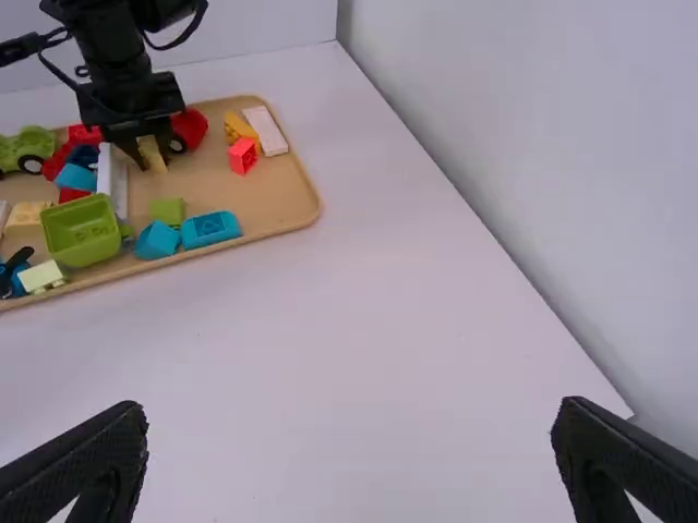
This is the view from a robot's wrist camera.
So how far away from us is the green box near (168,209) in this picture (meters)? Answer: 0.467 meters.
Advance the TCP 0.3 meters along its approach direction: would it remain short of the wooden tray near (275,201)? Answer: Yes.
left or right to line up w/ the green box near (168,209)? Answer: Left.
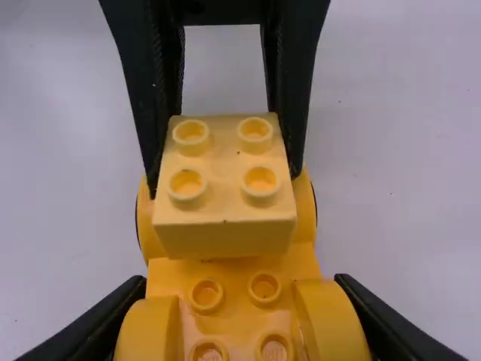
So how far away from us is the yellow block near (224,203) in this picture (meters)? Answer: 0.072 meters.
